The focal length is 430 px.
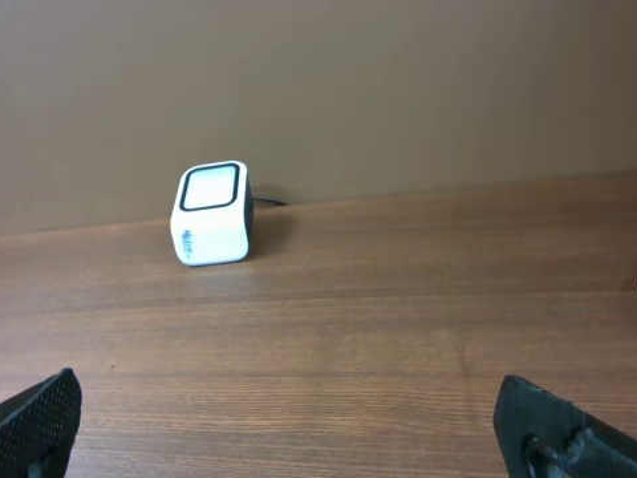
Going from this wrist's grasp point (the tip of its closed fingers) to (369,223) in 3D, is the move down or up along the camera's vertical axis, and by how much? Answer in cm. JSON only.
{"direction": "up", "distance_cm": 5.4}

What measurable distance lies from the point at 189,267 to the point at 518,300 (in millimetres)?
354

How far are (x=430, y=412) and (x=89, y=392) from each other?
27.3 cm

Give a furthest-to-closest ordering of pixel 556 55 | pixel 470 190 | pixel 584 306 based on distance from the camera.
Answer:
pixel 470 190, pixel 556 55, pixel 584 306

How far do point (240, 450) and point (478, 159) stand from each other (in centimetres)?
47.4

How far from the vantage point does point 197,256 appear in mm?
504

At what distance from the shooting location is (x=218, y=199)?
19.93 inches

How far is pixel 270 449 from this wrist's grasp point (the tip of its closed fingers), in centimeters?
21.8

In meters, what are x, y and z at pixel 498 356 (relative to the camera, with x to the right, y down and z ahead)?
(0.135, 0.088, 0.333)

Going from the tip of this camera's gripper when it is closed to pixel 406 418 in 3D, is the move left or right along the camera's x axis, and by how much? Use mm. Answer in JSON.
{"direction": "right", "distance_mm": 66}

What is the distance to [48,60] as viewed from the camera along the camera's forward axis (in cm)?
54.8

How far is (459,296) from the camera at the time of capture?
0.401 meters

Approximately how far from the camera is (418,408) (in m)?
0.300

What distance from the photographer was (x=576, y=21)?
0.500 metres

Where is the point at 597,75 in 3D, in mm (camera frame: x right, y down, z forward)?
(328, -194, 527)

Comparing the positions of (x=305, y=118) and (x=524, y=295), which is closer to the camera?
(x=524, y=295)

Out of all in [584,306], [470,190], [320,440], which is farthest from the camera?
[470,190]

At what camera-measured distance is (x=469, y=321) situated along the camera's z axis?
370 mm

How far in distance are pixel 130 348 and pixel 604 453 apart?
0.398 metres

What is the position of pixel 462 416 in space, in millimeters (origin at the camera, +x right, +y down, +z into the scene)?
(95, 117, 292)

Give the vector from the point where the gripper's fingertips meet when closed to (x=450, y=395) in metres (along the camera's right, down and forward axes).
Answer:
(0.099, 0.074, 0.213)

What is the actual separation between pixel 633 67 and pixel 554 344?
382 millimetres

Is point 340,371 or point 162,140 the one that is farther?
point 162,140

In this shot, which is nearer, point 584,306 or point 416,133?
point 584,306

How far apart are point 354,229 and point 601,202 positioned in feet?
0.933

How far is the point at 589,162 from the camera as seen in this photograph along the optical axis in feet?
1.911

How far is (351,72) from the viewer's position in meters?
0.542
